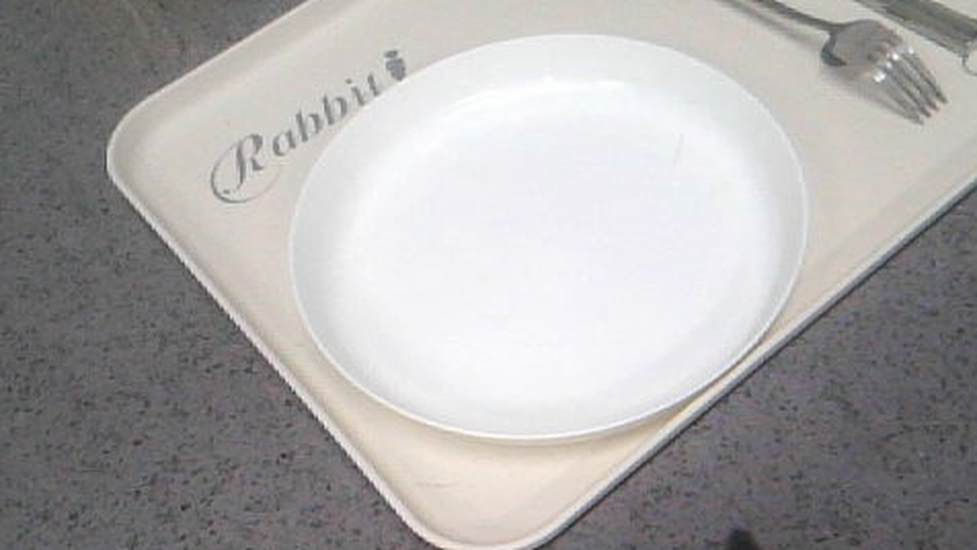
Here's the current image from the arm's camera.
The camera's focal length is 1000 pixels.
Between the fork at (867, 46) and the plate at (553, 230), the distance is 0.152 m.
For the plate at (553, 230), the width is 0.182 m.
